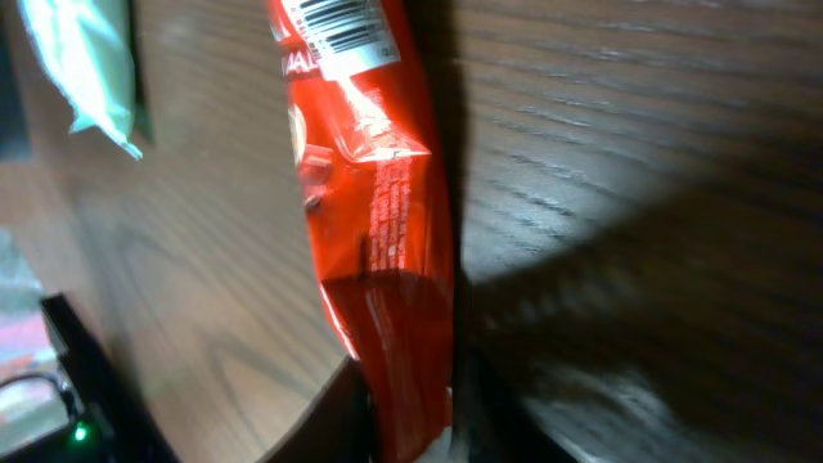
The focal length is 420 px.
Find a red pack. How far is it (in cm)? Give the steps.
Pixel: (364, 134)
Endpoints: (310, 236), (448, 211)
Apparent size = sqrt((448 - 310)^2 + (236 - 211)^2) = 140 px
True size: about 2.9 cm
Depth = focal length * true size / apparent size = 420 * 2.9 / 140 = 8.7 cm
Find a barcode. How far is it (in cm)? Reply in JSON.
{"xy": [341, 26], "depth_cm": 7.8}
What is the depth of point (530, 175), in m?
0.076
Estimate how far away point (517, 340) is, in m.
0.087
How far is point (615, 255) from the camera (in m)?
0.070
